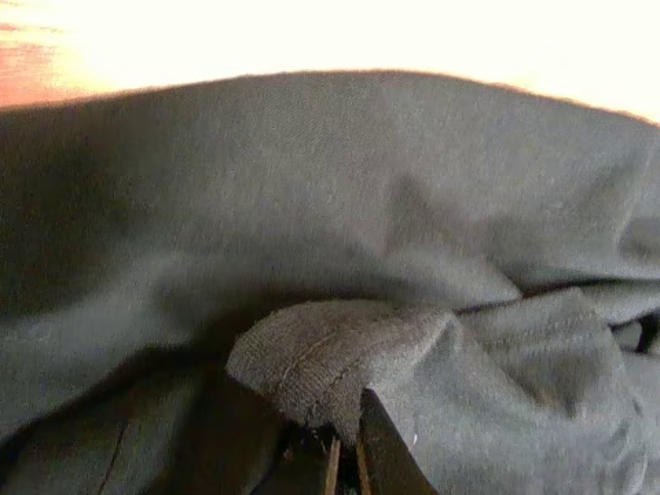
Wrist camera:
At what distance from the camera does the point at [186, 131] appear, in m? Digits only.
0.113
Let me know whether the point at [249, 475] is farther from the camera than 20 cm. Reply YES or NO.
NO
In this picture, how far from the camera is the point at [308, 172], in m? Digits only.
0.127
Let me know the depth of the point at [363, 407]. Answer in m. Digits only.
0.079
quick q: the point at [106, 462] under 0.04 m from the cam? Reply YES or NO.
NO
